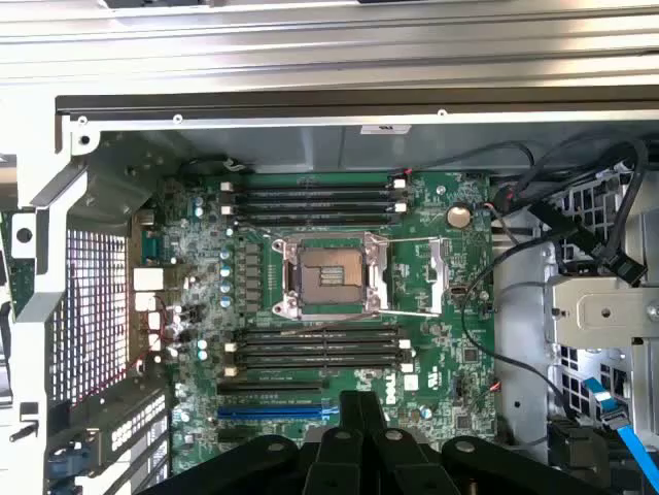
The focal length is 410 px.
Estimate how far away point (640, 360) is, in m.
0.276
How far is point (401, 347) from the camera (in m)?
0.339
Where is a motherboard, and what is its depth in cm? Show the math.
Location: (314, 286)
Endpoints: (149, 327), (463, 299)
Span in the image = √((463 − 149)² + (327 − 299)²) = 315 px
Actual span ≈ 27.2 cm
Distance from the camera = focal length × actual span ÷ span in the image = 410 × 27.2 ÷ 315 = 35.4 cm
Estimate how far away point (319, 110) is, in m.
0.210
